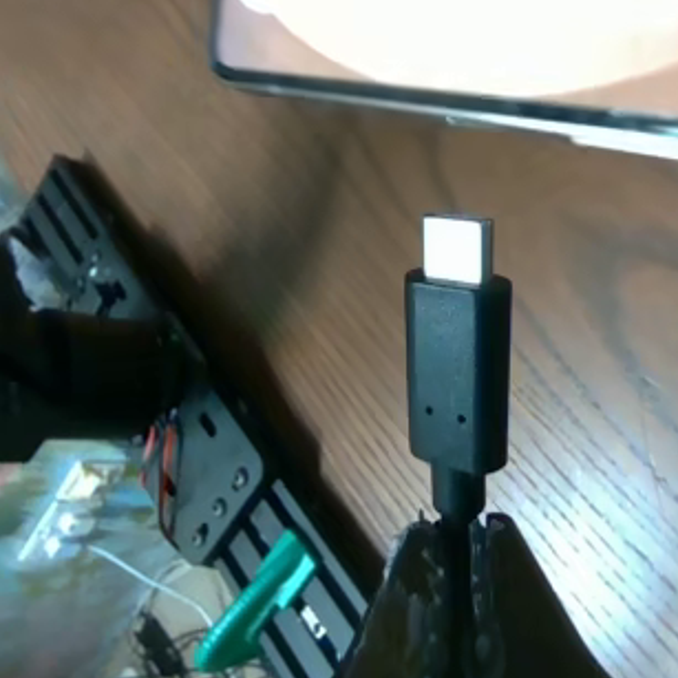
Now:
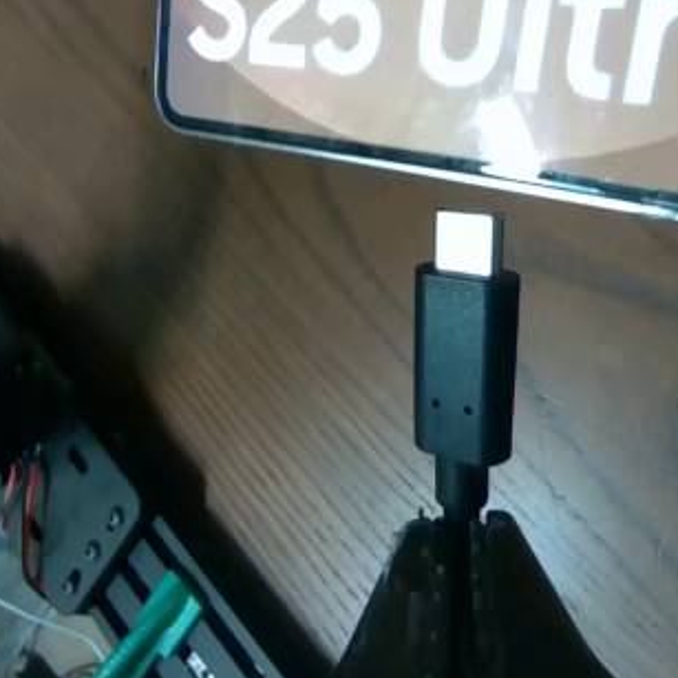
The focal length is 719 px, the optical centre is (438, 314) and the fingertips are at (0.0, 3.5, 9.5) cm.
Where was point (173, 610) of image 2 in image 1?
[289, 566]
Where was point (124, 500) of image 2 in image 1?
[249, 462]
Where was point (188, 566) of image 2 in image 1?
[304, 526]
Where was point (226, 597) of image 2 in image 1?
[337, 556]
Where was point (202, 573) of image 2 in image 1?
[316, 533]
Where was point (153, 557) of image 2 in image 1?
[272, 517]
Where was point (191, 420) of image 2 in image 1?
[308, 392]
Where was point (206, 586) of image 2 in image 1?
[320, 545]
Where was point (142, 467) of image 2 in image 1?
[264, 434]
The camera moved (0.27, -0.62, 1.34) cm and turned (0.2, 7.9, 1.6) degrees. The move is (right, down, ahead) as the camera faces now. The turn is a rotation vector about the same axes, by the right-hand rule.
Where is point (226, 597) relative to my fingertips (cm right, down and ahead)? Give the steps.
Same point in image 1: (337, 556)
Lens distortion: small
Without the rotation = (337, 556) rotated by (-0.2, -7.9, -1.6) degrees = (240, 570)
Shift in y = 570 - 597 = -27 px
Pixels from centre = 570 - 314 = 256 px
Depth = (focal length * move down - pixels from centre * move ahead) / shift = (719 * (-0.62) - 256 * 1.34) / (-27) = (-445.78 - 343.04) / (-27) = -788.82 / (-27) = 29.2 cm
Right of the camera = (x - centre x) * depth / focal length = (226 - 438) * 29.2 / 719 = -8.6 cm
Down from the camera = (y - centre y) * depth / focal length = (597 - 314) * 29.2 / 719 = 11.5 cm
Offset = (right, down, depth) - fingertips = (-8.6, 11.5, 29.2) - (0.0, 3.5, 9.5) = (-8.6, 8.0, 19.7) cm
Between the fingers? no
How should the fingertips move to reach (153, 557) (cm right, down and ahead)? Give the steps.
Same point in image 1: (272, 517)
Lens distortion: small, but the parallax is too slight for a reliable depth
Depth ≈ 29.8 cm
Right of the camera ≈ -11.9 cm
Down from the camera ≈ 10.2 cm
Offset = (right, down, depth) - fingertips = (-11.9, 10.2, 29.8) - (0.0, 3.5, 9.5) = (-11.9, 6.7, 20.3) cm
Between the fingers? no
